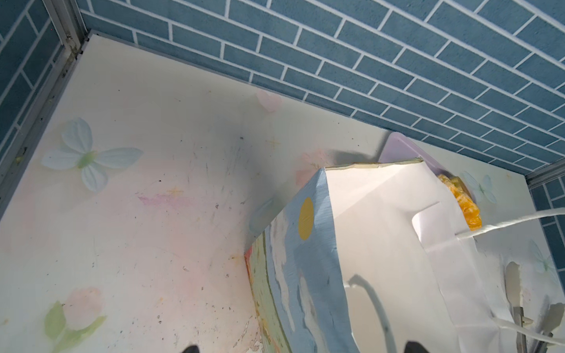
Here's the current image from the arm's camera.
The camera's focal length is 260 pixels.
From the look of it, point (426, 95) is 22.4 inches from the camera.
Measured in 3D, the distance from point (333, 43) to point (436, 17) is 6.7 inches.
A straight line from point (171, 190) to point (426, 95) would be 21.2 inches long.
The photo places point (333, 43) at a depth of 19.4 inches.
The range from the camera to point (171, 190) is 16.8 inches.
The estimated depth of point (52, 238) from the camera is 14.1 inches.
Out of point (285, 58) and point (124, 219), the one further from the camera is point (285, 58).
